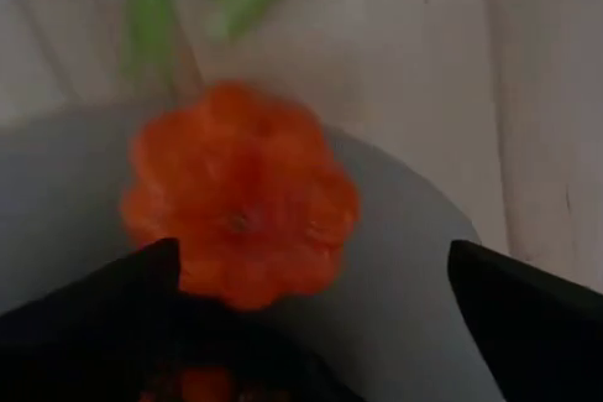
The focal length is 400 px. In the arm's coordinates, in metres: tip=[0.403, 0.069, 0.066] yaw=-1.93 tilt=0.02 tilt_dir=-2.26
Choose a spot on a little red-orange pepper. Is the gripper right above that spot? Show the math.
Little red-orange pepper: pixel (239, 205)
Where the gripper would land: (316, 222)
Gap right in the image ≈ -0.026 m
Gap up in the image ≈ 0.005 m
Image right, in the arm's axes = (cos(yaw), sin(yaw)) = (cos(-1.93), sin(-1.93)) = (-0.352, -0.936)
Image up, in the arm's axes = (-sin(yaw), cos(yaw)) = (0.936, -0.352)
Move = gap right * image right + gap up * image up = -0.026 * (-0.352, -0.936) + 0.005 * (0.936, -0.352) = (0.014, 0.023) m
Target = tip + move = (0.403, 0.069) + (0.014, 0.023) = (0.417, 0.092) m
Distance to move = sqrt(0.014^2 + 0.023^2) = 0.027 m
Lined up (within 0.02 m)? 0.027 >= 0.02, so no
